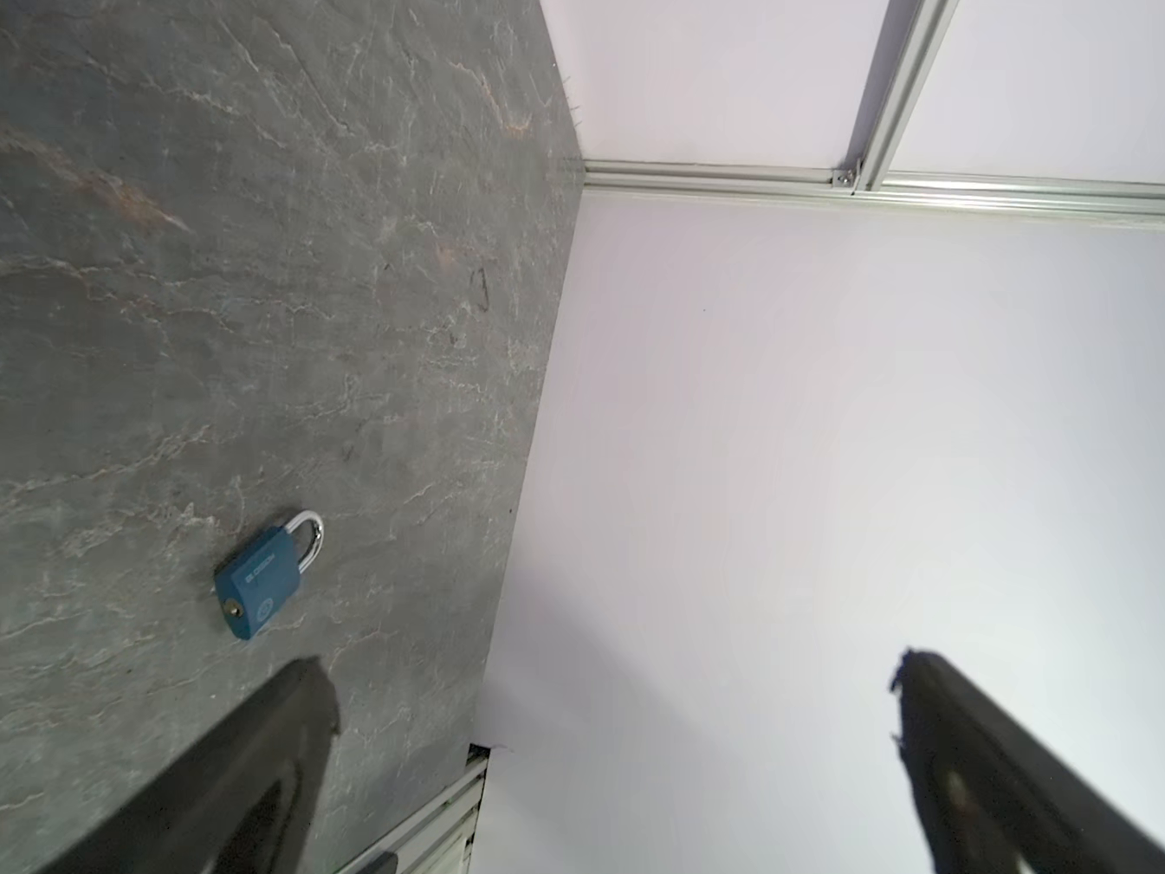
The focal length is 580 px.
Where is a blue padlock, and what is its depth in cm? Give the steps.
Position in the image: (264, 578)
Edges: (243, 545), (296, 592)
Apparent size = sqrt((296 - 243)**2 + (592 - 545)**2) = 71 px
Actual size ~ 3.7 cm
Depth = focal length * actual size / apparent size = 580 * 3.7 / 71 = 30.2 cm
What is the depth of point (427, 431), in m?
0.45
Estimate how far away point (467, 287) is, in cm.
50.1
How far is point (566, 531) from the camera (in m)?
0.71
